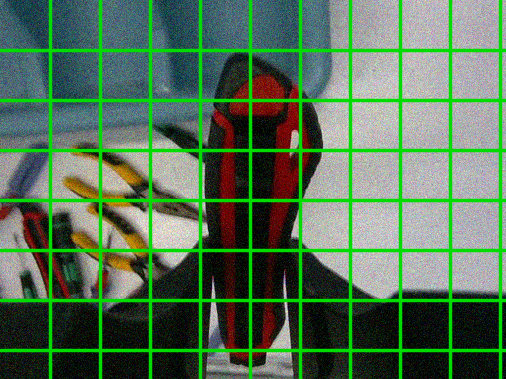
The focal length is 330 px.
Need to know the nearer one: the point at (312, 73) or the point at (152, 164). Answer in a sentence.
Pretty sure it's the point at (312, 73).
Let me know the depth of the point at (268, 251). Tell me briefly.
12.4 centimetres.
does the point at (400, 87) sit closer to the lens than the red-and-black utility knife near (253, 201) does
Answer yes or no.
no
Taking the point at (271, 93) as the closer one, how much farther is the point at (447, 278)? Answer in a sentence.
The gap is 22.2 centimetres.
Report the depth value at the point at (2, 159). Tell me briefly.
Maybe 36.8 centimetres.
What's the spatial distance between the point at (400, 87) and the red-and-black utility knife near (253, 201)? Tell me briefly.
About 24.6 centimetres.
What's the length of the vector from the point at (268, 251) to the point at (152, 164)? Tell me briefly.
Just about 25.0 centimetres.
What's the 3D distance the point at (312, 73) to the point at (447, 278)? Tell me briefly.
Around 24.7 centimetres.
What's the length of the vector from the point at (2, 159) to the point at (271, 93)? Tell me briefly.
Best guess: 39.9 centimetres.
